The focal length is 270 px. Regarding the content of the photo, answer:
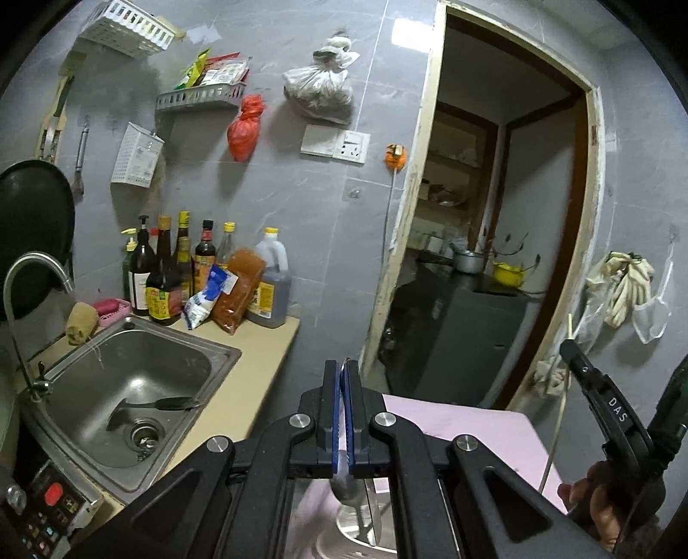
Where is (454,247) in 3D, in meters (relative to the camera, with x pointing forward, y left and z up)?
(1.390, -0.652, 0.300)

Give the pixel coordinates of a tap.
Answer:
(33,256)

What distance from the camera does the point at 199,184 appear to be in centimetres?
64.5

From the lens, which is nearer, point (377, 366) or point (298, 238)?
point (298, 238)

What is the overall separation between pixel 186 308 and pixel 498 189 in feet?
6.56

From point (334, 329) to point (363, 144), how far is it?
522 mm

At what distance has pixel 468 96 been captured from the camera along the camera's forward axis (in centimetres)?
139.4

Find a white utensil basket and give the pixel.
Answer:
(344, 542)

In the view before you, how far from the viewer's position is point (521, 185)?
128.4 cm

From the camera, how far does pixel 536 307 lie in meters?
1.06

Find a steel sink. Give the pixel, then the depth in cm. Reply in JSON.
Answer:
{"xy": [129, 387], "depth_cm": 47.9}

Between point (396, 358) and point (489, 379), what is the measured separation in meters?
0.63

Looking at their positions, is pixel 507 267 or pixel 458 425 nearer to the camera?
pixel 458 425

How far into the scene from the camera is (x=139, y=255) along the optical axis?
1.712ft

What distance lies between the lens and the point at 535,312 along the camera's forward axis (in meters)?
1.06

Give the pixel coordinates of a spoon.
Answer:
(346, 490)

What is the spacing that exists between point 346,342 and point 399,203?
42.6cm

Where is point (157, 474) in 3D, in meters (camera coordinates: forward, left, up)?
(0.227, 0.238, -0.228)

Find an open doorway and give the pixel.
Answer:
[486, 258]

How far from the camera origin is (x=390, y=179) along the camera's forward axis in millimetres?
629

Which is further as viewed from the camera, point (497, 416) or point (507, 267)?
point (507, 267)

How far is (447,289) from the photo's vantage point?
114.2cm
